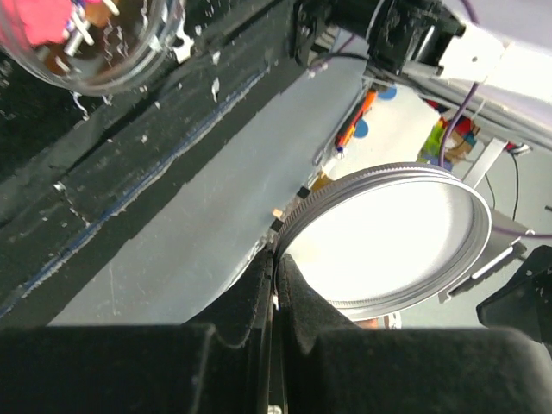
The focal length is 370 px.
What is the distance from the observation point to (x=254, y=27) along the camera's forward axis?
35.9cm

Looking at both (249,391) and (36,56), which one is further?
(36,56)

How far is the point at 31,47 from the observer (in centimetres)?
13.1

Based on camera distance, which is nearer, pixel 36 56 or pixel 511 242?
pixel 36 56

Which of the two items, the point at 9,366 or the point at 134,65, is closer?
the point at 9,366

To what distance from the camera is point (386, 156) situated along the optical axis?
300.8cm

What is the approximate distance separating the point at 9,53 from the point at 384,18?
0.392 m

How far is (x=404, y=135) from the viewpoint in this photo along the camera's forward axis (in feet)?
10.192

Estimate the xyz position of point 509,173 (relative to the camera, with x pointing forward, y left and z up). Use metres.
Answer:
(0.987, -0.627, 0.089)

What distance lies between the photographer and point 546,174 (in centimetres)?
97.2

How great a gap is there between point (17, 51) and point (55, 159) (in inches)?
5.13

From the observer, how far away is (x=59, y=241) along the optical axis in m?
0.287

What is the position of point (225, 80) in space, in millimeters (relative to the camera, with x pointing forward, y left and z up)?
(366, 49, 123)

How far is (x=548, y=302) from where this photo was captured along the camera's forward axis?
0.228 metres

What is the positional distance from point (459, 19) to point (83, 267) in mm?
447

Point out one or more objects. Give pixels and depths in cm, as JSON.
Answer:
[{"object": "lid", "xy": [391, 236], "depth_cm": 15.1}]

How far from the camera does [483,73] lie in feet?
1.396

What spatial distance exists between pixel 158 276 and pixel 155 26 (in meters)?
0.304
